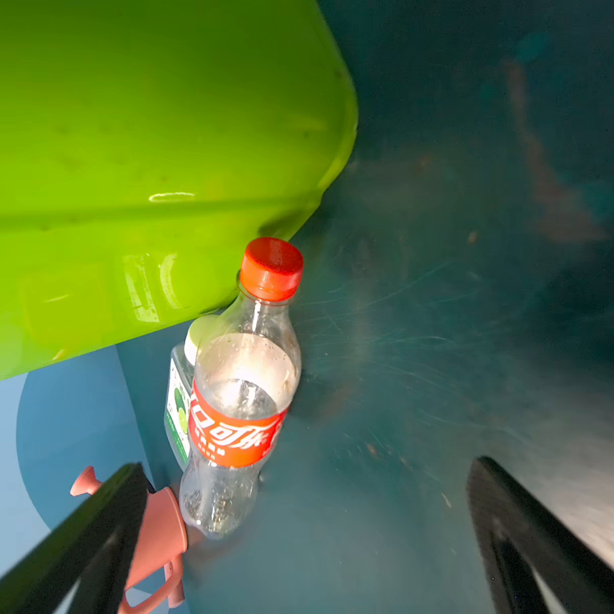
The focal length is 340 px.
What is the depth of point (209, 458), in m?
0.213
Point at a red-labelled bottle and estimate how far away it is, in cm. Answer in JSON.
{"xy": [247, 361], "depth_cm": 18.5}
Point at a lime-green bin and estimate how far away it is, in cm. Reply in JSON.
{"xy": [52, 156], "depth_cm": 9.1}
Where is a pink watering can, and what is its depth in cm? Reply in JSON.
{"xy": [162, 540], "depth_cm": 51.7}
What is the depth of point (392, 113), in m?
0.141
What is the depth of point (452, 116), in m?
0.122
